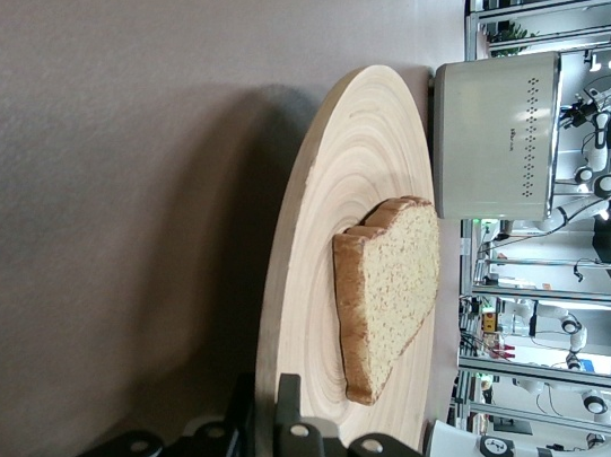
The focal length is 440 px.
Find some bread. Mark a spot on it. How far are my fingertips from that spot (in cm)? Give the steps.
Where the fingertips would meet: pixel (267, 416), depth ≈ 16.4 cm
Bread: pixel (387, 254), depth ≈ 26.4 cm
Forward = object depth - fingertip depth = 26.4 - 16.4 = 10.0 cm
Right of the fingertips ≈ 6.6 cm
Down from the fingertips ≈ -6.0 cm
Straight-line distance = sqrt(forward^2 + right^2 + down^2) = sqrt(10.0^2 + 6.6^2 + (-6.0)^2) = 13.4 cm
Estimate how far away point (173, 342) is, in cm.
16.1
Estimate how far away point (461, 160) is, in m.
0.68
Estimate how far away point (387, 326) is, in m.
0.28
